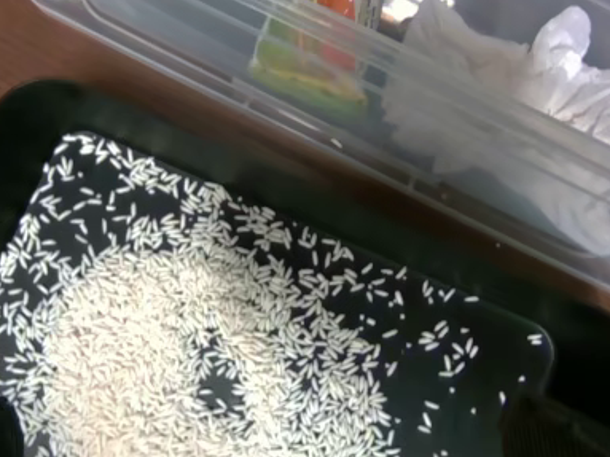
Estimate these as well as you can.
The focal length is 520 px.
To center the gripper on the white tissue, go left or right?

Right

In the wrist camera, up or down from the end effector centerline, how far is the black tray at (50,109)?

2.6 cm up

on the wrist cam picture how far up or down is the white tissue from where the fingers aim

3.2 cm up

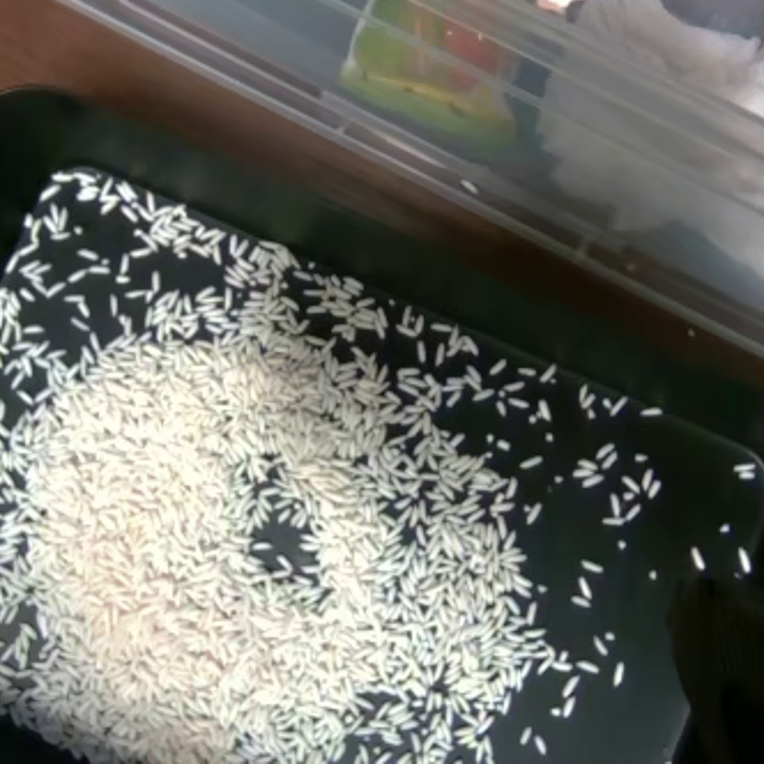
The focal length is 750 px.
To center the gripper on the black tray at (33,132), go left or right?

Left

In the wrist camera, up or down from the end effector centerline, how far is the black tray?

3.4 cm up

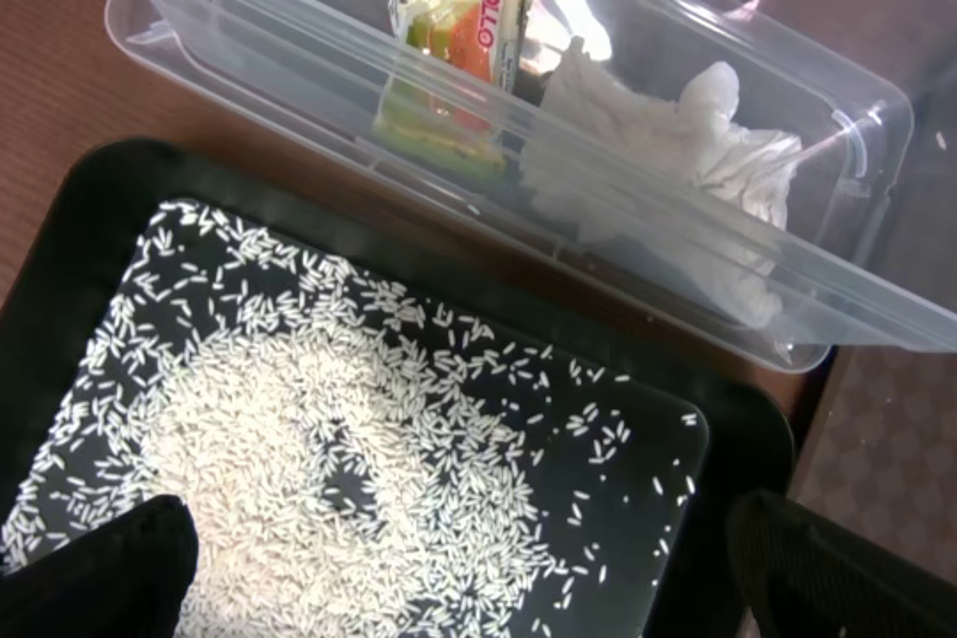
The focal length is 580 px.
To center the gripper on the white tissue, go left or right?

Right

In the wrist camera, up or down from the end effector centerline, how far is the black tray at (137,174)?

2.8 cm up

